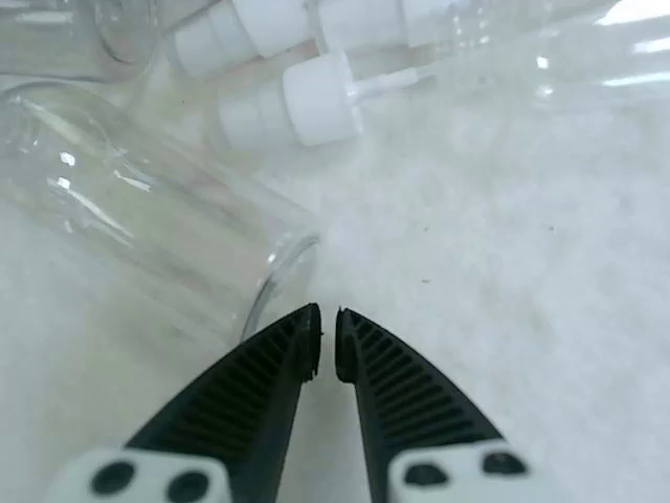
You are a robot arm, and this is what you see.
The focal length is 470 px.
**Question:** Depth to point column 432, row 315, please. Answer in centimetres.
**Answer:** That's 14 centimetres.

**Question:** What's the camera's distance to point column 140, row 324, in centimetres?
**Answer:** 15 centimetres from the camera.

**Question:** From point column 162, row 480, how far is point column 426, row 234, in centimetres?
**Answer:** I get 9 centimetres.

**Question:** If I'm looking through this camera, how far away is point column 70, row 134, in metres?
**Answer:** The depth is 0.16 metres.

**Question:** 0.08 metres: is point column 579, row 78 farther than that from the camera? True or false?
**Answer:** True

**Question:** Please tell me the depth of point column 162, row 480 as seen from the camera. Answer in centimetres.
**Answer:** Roughly 7 centimetres from the viewpoint.

